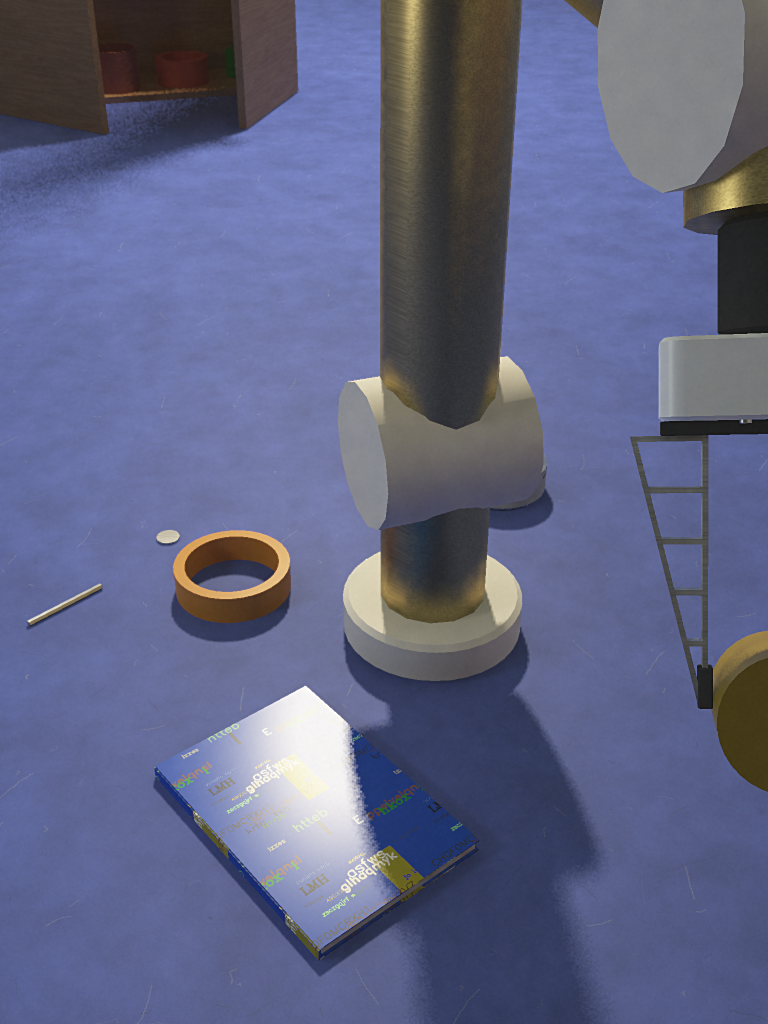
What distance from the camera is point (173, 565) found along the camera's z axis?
0.940 m

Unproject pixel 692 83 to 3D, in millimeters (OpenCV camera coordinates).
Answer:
(117, -162, 442)

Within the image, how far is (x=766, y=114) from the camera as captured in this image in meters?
0.428

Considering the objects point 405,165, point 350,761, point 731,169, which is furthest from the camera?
point 350,761

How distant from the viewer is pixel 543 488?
3.490 ft

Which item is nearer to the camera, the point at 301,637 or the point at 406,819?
the point at 406,819

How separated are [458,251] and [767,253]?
0.276 meters

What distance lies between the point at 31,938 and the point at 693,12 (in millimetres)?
590

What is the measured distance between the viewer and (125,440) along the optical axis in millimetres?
1154

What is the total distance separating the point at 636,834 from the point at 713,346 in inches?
15.43

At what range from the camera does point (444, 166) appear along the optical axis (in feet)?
2.219

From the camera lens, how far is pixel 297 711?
821mm

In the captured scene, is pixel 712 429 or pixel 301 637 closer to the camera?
pixel 712 429

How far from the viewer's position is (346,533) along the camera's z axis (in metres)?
1.021

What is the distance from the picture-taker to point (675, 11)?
17.46 inches

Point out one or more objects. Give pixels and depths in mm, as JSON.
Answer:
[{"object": "coin", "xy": [168, 537], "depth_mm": 1011}]

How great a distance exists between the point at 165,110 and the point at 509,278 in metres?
0.978

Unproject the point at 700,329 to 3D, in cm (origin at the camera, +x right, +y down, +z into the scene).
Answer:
(37.2, -21.4, 137.3)
